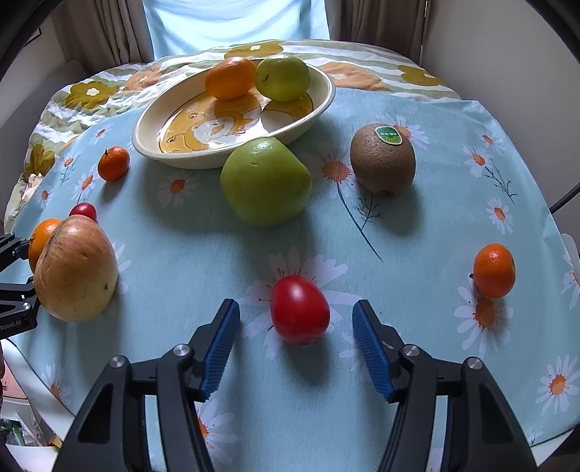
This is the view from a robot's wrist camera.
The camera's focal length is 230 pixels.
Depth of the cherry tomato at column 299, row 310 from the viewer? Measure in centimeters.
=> About 9.8 centimeters.
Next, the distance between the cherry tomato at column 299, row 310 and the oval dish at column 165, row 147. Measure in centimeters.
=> My estimate is 19.7 centimeters.
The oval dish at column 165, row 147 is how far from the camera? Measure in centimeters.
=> I'd estimate 19.2 centimeters.
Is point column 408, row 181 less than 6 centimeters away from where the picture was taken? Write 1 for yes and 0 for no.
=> 0
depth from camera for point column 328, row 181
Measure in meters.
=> 0.168 meters, roughly.
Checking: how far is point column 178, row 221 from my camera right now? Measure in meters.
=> About 0.159 meters.
